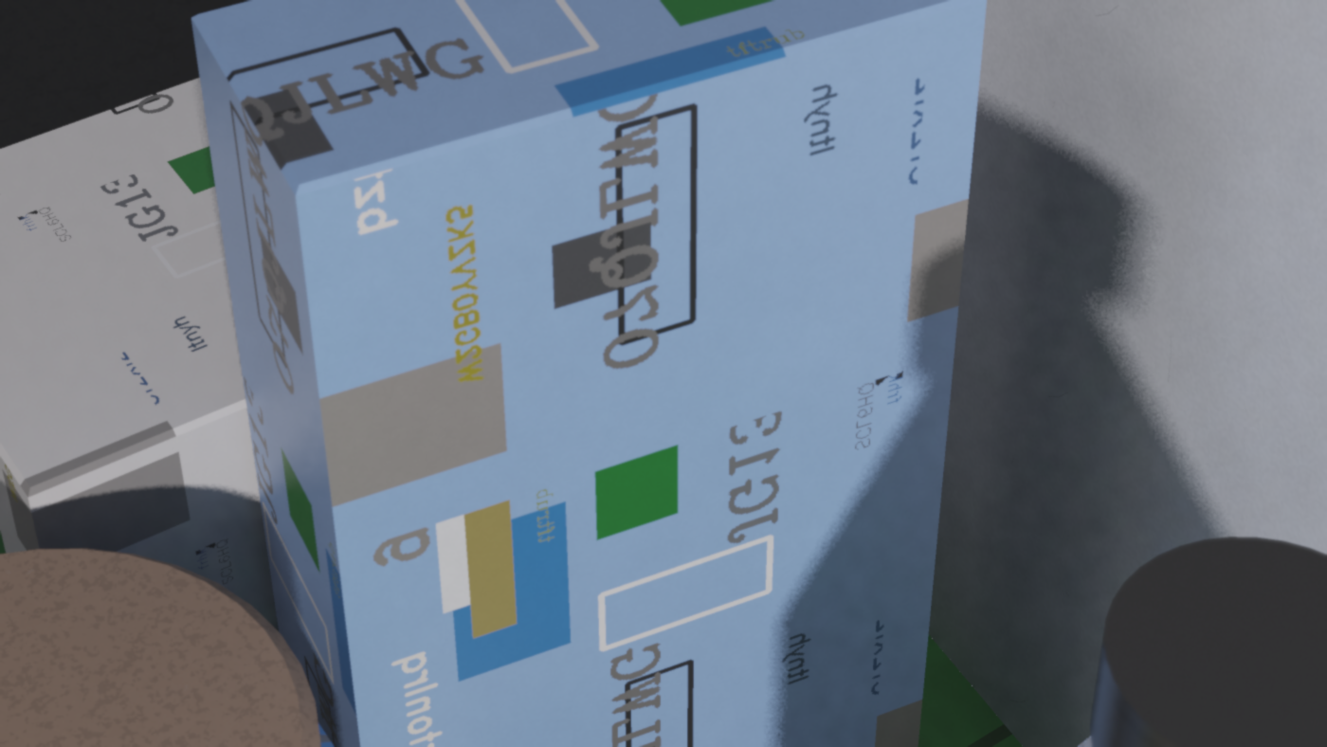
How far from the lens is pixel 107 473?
373mm

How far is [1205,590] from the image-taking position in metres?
0.27

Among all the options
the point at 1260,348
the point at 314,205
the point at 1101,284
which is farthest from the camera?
the point at 1101,284

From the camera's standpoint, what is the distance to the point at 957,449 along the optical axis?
0.46m

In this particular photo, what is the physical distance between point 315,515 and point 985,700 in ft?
0.56

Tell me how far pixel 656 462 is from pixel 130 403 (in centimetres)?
7.3

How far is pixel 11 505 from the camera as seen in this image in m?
0.38

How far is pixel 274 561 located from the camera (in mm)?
395

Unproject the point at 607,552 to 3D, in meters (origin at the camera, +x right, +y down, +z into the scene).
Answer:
(-0.007, 0.024, 0.372)

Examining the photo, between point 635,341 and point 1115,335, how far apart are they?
8.9 centimetres

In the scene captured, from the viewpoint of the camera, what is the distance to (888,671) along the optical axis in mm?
417

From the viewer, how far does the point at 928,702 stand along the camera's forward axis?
487mm

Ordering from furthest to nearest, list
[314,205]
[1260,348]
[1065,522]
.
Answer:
[1065,522], [1260,348], [314,205]

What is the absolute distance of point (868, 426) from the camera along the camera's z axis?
379 mm

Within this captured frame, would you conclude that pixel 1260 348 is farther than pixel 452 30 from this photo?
Yes

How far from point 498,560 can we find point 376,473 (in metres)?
0.03

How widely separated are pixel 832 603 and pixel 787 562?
0.56 inches

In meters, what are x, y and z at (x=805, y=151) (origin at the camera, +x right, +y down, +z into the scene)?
(0.017, -0.027, 0.341)

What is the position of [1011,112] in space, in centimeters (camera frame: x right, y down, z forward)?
(5.1, -3.8, 41.0)

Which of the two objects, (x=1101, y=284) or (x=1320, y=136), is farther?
(x=1101, y=284)

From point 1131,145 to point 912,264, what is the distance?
0.04 m

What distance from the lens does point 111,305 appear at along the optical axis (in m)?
0.39
